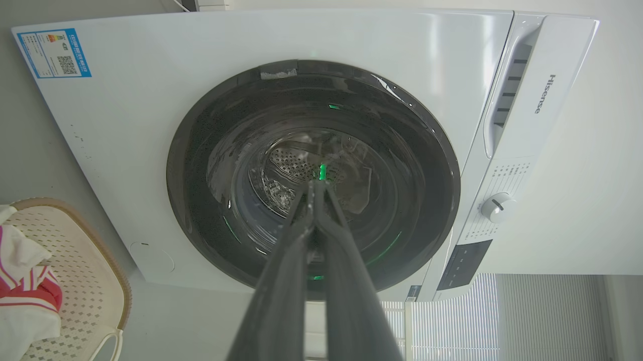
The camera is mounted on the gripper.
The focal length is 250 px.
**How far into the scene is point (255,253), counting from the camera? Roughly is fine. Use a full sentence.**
Measured from the camera, point (255,253) is 523 millimeters away.

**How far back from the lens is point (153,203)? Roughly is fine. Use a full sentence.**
By my estimate, point (153,203) is 497 millimeters from the camera.

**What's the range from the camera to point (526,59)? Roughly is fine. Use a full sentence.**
Looking through the camera, point (526,59) is about 325 millimeters away.

